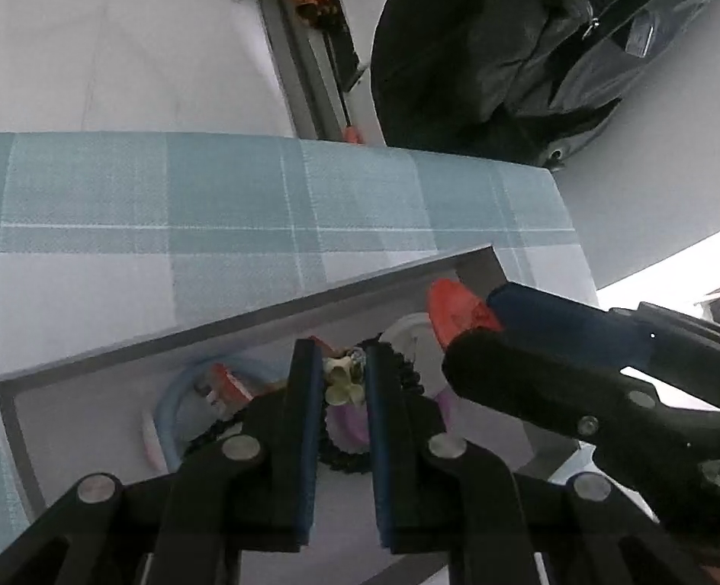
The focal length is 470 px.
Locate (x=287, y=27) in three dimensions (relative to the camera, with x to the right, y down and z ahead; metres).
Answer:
(-0.141, -0.523, 0.817)

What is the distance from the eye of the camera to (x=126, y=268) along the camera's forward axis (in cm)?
17.0

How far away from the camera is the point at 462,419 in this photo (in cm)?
20.8

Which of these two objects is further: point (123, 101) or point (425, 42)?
point (123, 101)

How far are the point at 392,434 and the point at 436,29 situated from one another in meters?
0.40

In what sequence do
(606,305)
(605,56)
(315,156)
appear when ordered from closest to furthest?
(315,156), (605,56), (606,305)

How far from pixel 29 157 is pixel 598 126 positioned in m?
0.42

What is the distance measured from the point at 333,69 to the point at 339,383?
35.87 inches

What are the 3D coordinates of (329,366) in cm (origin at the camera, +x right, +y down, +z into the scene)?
(-0.8, 2.0, 12.4)

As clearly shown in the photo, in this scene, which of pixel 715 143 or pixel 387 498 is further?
pixel 715 143

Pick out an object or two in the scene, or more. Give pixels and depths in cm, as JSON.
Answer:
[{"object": "small pale trinket", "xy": [341, 383], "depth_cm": 12.4}]

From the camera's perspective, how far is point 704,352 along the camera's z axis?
125mm

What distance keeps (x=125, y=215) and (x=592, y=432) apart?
0.18 metres

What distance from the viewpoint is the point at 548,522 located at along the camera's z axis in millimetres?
69

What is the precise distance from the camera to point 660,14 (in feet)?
0.86

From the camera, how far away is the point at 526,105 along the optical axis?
372 millimetres

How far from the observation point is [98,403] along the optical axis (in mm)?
145

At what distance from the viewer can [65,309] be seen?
0.501 feet
